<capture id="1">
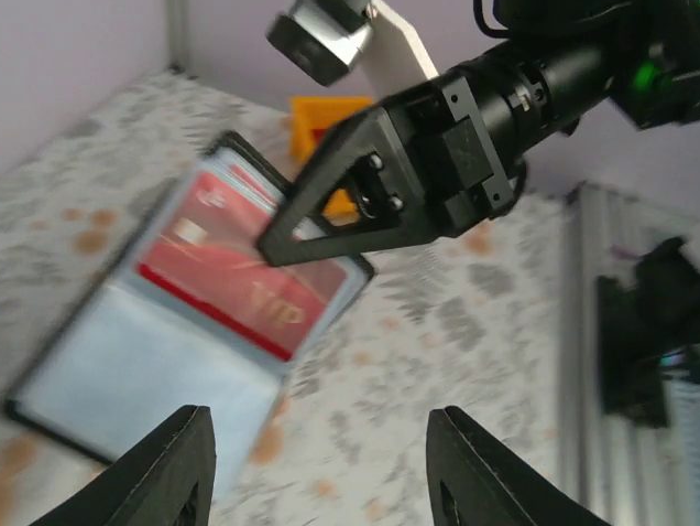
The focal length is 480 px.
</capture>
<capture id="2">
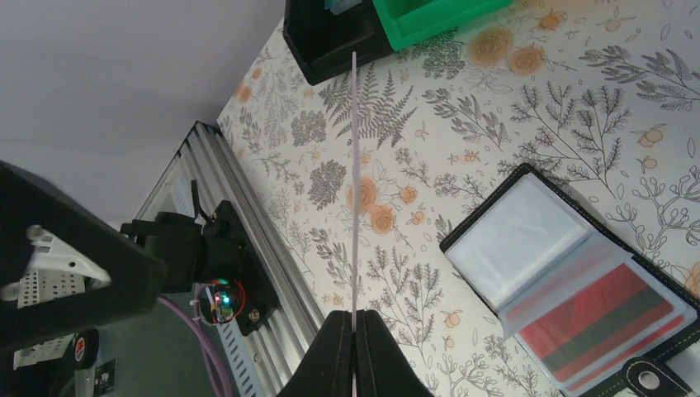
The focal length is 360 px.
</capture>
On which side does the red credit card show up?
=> Right
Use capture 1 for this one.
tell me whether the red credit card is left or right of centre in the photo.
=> Left
